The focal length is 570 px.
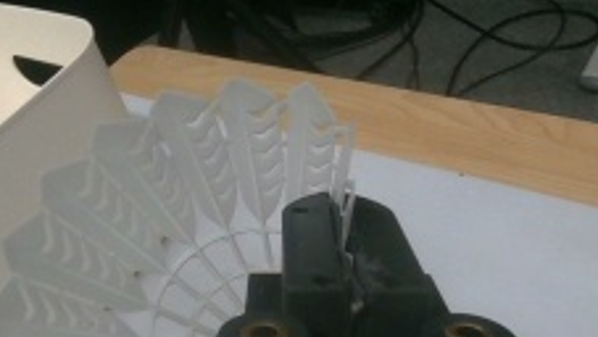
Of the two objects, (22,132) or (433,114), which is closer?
(22,132)

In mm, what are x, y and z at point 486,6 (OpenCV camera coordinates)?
(534, -461, 1703)

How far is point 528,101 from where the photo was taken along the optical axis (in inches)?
54.22

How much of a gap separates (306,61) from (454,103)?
115.1 centimetres

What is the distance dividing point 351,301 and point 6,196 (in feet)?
0.748

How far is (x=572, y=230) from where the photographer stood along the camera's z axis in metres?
0.329

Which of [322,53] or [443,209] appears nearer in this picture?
[443,209]

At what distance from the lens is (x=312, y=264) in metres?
0.085

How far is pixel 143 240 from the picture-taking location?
0.160 metres

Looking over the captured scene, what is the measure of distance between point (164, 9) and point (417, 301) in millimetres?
1619

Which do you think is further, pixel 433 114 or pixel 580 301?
pixel 433 114

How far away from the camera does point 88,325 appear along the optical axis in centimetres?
14.2

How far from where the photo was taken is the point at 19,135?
0.840 ft

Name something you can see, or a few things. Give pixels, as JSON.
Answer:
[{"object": "white shuttlecock", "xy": [167, 264]}]

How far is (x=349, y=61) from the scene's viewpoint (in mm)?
1648

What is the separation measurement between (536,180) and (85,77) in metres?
0.289

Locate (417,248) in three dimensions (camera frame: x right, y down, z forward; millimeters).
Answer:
(70, 48, 340)

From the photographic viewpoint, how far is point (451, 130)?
0.441m
